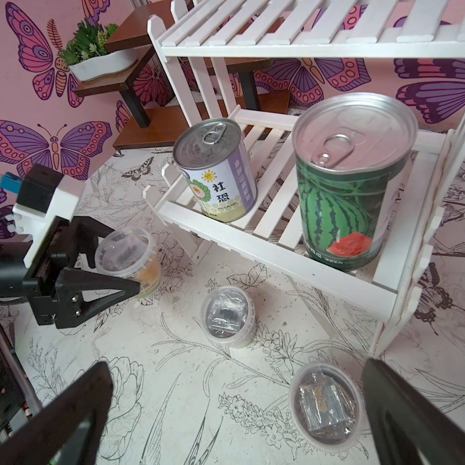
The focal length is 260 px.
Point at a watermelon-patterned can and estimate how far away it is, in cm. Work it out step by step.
Location: (354, 136)
Edges: (296, 161), (396, 193)
Size in pixels = √((396 - 296)² + (193 - 161)²) = 105 px
Physical size ≈ 6.8 cm
Depth = focal length × physical size / size in pixels = 260 × 6.8 / 105 = 16.8 cm
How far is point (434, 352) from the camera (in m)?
0.300
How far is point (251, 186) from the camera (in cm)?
30.0
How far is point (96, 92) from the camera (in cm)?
59.2
